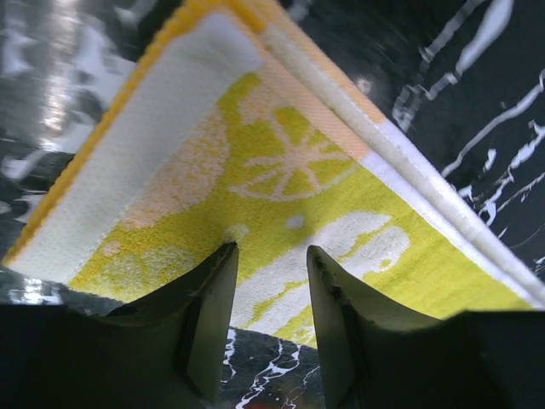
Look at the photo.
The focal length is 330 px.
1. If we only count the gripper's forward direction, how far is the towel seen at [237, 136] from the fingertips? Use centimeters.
~1.2 centimeters
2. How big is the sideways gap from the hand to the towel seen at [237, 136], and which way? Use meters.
Left 0.011 meters
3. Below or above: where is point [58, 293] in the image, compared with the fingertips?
Below
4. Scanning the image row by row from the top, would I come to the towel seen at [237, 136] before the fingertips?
Yes
